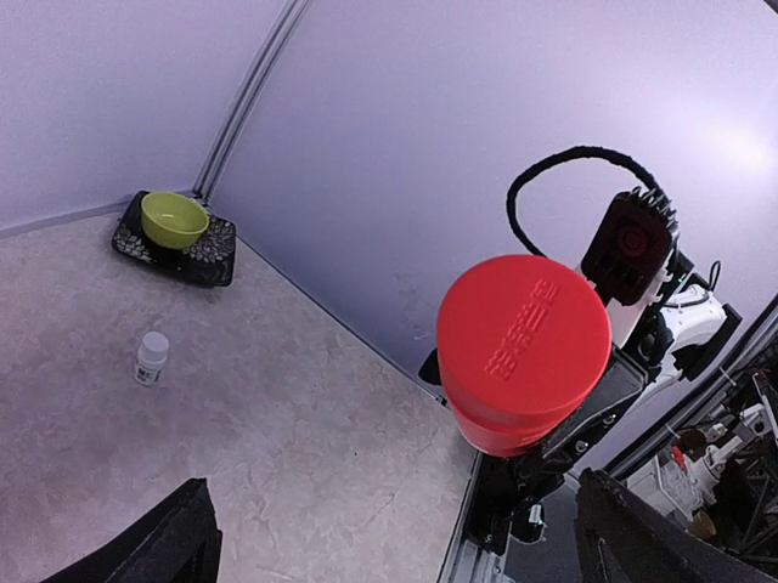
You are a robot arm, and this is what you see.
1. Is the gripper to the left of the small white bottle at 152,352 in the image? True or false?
False
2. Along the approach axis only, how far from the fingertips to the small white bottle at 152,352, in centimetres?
26.7 centimetres
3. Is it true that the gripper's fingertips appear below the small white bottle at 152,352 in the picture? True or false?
True
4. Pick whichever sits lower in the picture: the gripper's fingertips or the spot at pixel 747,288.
The gripper's fingertips
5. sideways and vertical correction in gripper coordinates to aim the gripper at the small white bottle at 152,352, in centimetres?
24.7 centimetres to the left, then 14.3 centimetres down
